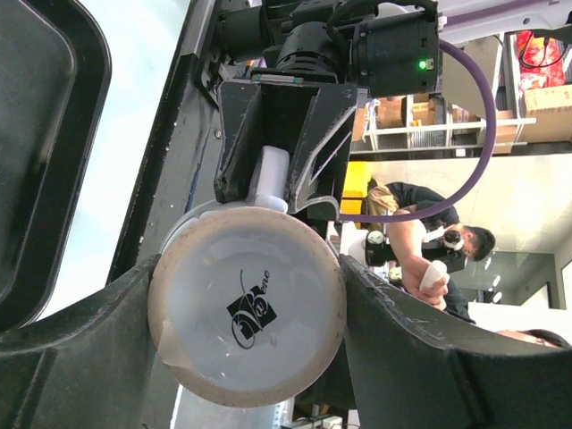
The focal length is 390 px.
* **depth reading for the spot at pixel column 311, row 63 (cm):** 26.2
* **closer to viewer the spot at pixel column 11, row 221 vs the spot at pixel column 88, row 399:** spot at pixel column 88, row 399
* **the spot at pixel column 354, row 348 depth (cm):** 12.1
* **depth to the spot at pixel column 395, row 172 (cm):** 455.5
* **the spot at pixel column 347, row 294 camera depth (cm):** 12.9
* **the spot at pixel column 190, row 205 camera depth (cm):** 43.6
* **the spot at pixel column 311, row 63 to the spot at pixel column 88, row 399 straight line (cm):** 24.1
* **Euclidean the spot at pixel column 347, row 294–the spot at pixel column 11, row 221 (cm):** 23.3
